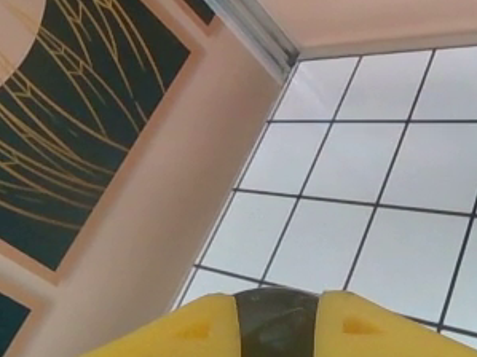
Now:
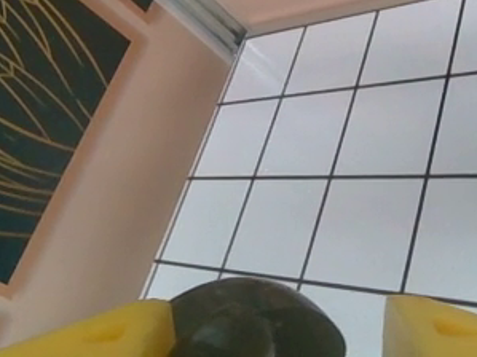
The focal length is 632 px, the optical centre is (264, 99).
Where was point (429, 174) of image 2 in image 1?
[476, 214]
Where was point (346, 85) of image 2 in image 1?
[398, 118]
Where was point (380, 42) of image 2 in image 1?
[435, 80]
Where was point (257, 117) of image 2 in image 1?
[306, 138]
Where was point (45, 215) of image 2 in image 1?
[95, 210]
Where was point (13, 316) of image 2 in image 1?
[57, 302]
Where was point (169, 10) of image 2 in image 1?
[230, 26]
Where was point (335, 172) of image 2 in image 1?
[382, 201]
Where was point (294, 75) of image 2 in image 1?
[346, 102]
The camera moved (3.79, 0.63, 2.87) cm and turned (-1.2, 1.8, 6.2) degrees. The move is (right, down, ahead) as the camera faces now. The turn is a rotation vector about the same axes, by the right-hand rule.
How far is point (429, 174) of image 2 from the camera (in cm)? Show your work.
Match in image 1: (476, 214)
Lens distortion: small
Without the rotation = (476, 214) rotated by (1.2, -1.8, -6.2) degrees = (464, 177)
Disparity in x = 464 − 429 = 35 px
Pixels from centre = 464 − 264 = 200 px
Depth = (focal length × move right − pixels from centre × move ahead) / disparity = (632 × 3.79 − 200 × 2.87) / 35 = (2395.28 − 574) / 35 = 1821.28 / 35 = 52.0 cm
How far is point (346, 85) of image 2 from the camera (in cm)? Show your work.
Match in image 1: (398, 118)
Lens distortion: small
Without the rotation = (398, 118) rotated by (1.2, -1.8, -6.2) degrees = (378, 91)
Disparity in x = 378 − 346 = 32 px
Pixels from centre = 378 − 264 = 114 px
Depth = (focal length × move right − pixels from centre × move ahead) / disparity = (632 × 3.79 − 114 × 2.87) / 32 = (2395.28 − 327.18) / 32 = 2068.1 / 32 = 64.6 cm
